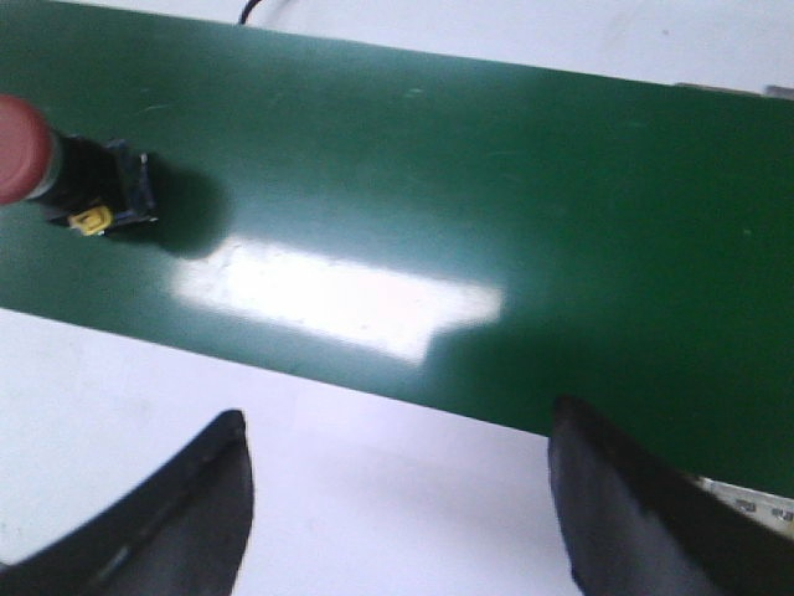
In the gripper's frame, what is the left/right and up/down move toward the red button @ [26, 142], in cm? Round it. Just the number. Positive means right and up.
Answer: -11, 5
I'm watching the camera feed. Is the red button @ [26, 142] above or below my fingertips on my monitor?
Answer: above
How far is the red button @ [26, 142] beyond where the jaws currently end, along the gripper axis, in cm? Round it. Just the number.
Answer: 8
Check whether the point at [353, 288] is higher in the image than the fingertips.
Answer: yes
